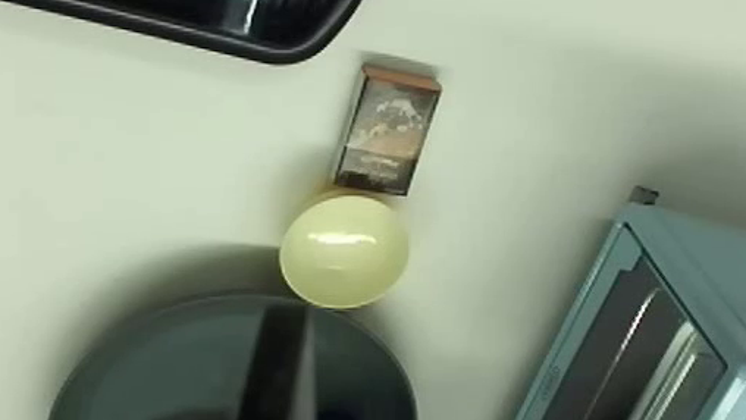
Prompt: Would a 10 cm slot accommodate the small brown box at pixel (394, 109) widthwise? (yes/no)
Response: Yes.

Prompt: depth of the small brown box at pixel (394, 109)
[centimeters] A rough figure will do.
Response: 65 cm.

